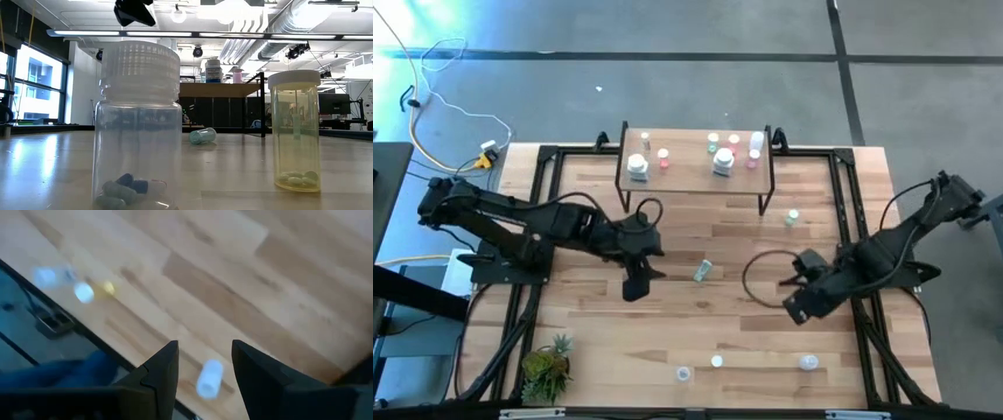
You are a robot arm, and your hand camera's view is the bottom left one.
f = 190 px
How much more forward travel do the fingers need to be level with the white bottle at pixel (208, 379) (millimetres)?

The white bottle at pixel (208, 379): 121 millimetres.

